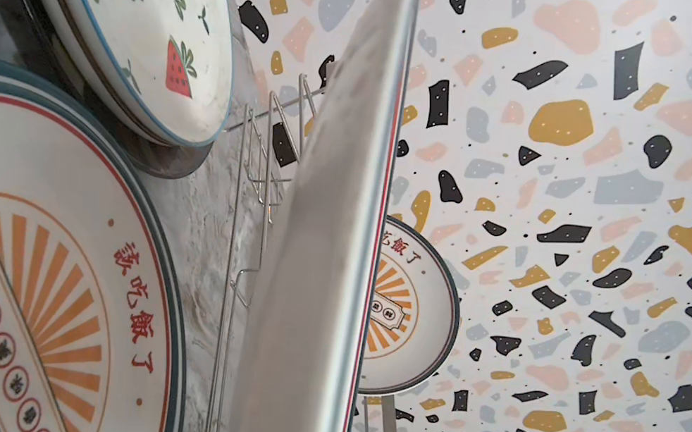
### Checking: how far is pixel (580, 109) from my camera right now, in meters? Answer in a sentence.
The camera is separated from pixel (580, 109) by 0.627 meters.

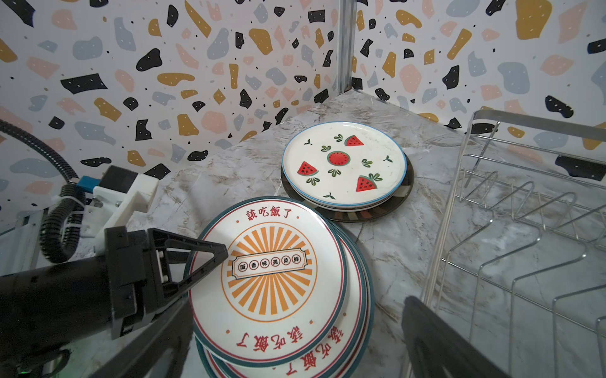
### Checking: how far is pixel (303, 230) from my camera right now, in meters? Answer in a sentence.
The camera is separated from pixel (303, 230) by 0.277 meters.

